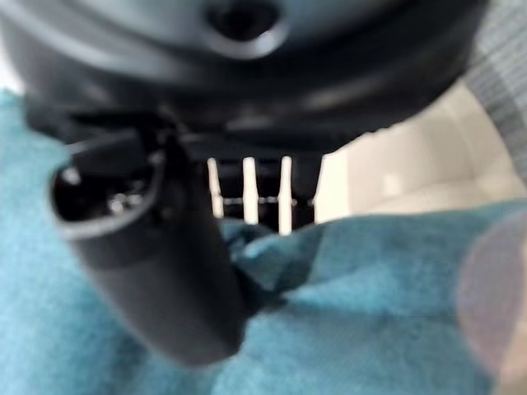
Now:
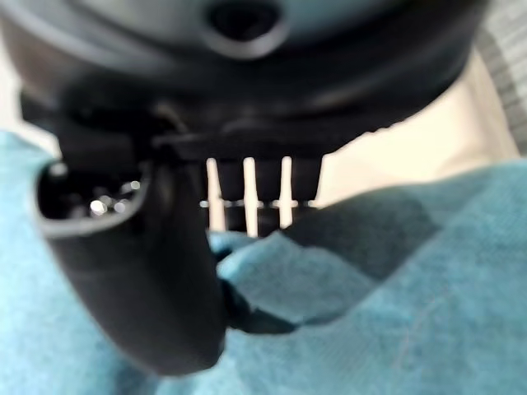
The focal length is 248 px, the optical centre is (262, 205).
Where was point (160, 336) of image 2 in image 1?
on the gripper
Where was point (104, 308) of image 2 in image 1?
on the gripper
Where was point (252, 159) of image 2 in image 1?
on the gripper
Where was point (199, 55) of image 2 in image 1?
on the gripper
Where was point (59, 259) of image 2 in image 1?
on the gripper
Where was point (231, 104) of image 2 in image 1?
on the gripper
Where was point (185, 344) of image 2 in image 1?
on the gripper
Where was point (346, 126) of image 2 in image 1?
on the gripper
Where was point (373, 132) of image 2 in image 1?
on the gripper
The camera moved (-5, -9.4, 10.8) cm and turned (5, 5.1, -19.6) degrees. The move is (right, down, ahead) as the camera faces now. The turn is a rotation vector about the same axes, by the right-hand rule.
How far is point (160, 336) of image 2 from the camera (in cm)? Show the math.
Same point in image 1: it moves with the camera, so can't triangulate
Estimated depth ≈ 6.9 cm
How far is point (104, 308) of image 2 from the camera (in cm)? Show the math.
Same point in image 1: it moves with the camera, so can't triangulate
Estimated depth ≈ 6.2 cm
